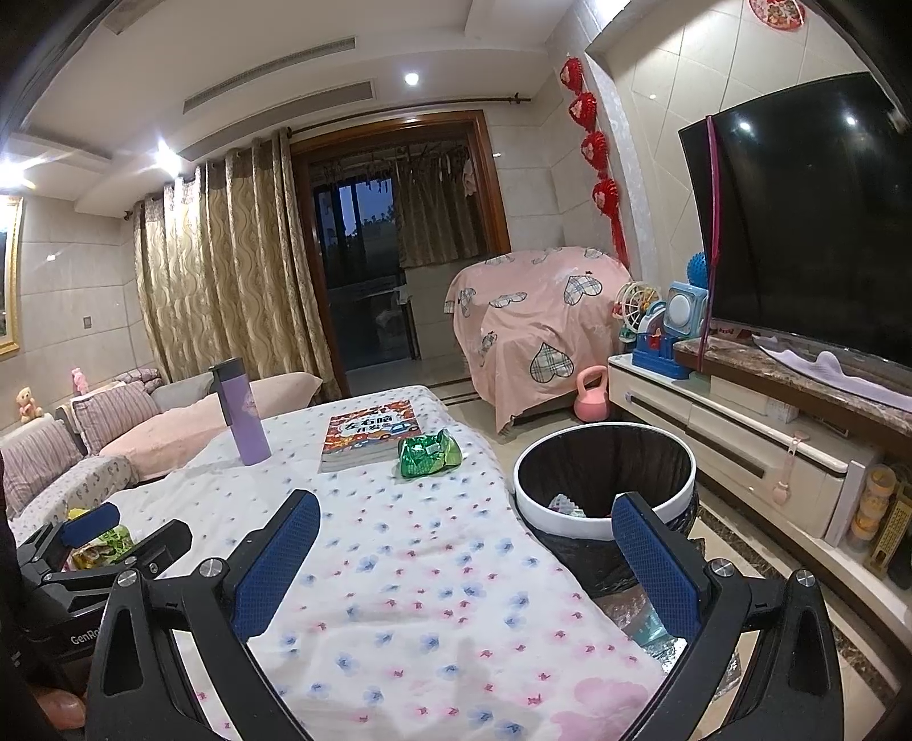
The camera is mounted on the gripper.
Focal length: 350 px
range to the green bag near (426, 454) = 45.4 cm
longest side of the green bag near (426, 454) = 7.8 cm
